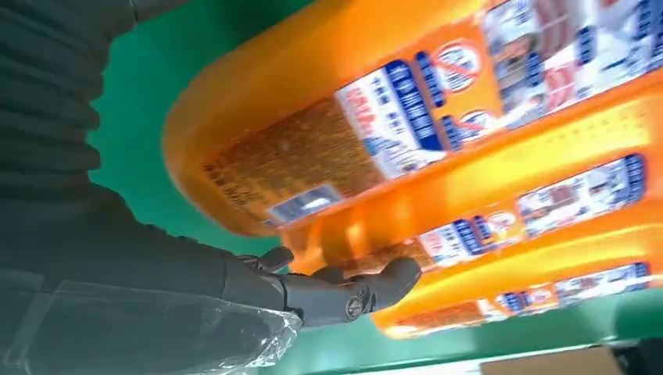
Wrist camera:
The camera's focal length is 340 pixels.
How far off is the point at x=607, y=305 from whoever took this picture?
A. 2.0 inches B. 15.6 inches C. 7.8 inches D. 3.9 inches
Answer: B
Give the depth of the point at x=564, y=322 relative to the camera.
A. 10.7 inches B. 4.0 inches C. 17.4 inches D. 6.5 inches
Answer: C
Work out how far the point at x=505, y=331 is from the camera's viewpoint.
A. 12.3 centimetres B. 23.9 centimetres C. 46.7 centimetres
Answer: C
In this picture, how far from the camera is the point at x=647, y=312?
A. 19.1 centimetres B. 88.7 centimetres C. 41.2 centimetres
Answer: C
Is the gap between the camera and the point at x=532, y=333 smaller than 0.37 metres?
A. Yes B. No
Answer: B
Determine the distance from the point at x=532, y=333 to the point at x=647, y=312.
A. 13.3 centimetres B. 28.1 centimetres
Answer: A
